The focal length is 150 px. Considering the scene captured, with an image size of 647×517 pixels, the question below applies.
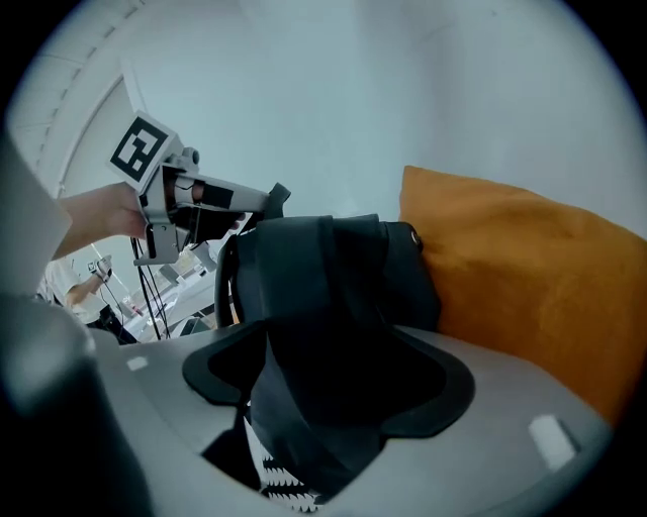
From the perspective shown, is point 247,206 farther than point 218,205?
Yes

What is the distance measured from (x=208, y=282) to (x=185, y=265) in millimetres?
341

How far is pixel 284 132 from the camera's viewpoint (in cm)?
82.7

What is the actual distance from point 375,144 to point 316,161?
0.473m

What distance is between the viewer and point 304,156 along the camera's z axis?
0.933m

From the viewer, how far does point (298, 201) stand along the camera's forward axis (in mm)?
1091

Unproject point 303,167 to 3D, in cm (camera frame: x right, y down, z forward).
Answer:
(-13.7, -61.4, 97.0)

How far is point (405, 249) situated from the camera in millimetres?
127

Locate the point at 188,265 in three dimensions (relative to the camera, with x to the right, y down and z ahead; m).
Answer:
(-1.402, 0.101, 1.280)

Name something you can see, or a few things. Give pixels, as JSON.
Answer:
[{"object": "backpack", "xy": [334, 272]}, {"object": "orange cushion", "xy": [526, 272]}]

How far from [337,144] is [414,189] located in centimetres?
75.0

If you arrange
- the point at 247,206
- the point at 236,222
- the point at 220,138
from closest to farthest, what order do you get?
1. the point at 247,206
2. the point at 236,222
3. the point at 220,138

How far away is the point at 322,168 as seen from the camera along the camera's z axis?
0.935 m

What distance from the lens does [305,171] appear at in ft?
3.238

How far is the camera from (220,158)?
0.812 metres

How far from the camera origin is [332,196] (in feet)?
3.485

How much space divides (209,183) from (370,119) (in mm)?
713

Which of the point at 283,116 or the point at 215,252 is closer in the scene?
the point at 283,116
